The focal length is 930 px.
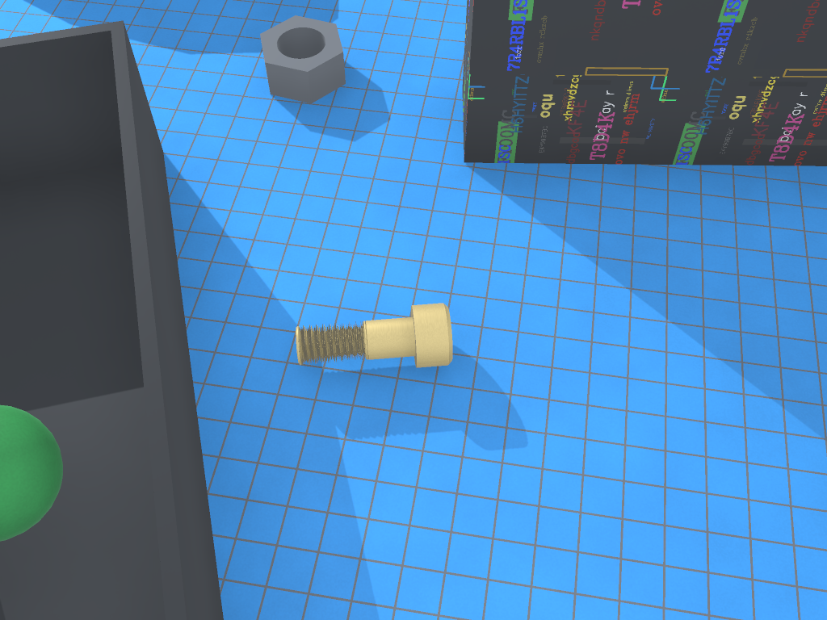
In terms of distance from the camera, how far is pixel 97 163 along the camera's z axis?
433 millimetres

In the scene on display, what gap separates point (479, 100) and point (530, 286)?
8.5cm

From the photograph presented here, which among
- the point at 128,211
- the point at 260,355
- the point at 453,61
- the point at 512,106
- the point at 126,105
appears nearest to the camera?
the point at 128,211

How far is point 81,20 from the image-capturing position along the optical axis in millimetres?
502

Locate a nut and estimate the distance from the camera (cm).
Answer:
[305, 72], 44.7 cm

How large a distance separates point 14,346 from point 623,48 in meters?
0.28

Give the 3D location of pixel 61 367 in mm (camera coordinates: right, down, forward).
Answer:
(-140, 23, 370)

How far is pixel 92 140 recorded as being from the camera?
42.2cm

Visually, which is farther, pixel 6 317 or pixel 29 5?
pixel 29 5

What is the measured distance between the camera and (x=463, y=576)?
0.32m

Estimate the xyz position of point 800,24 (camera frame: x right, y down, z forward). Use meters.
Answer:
(0.155, -0.115, 0.372)

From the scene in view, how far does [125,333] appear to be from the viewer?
1.243ft

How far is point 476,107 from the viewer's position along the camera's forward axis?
0.41 m

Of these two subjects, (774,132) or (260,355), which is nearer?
(260,355)

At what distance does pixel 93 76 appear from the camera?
39.5 centimetres

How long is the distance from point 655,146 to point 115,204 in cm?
24.8

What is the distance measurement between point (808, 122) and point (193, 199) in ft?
0.92

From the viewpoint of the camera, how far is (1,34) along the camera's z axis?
1.627 ft
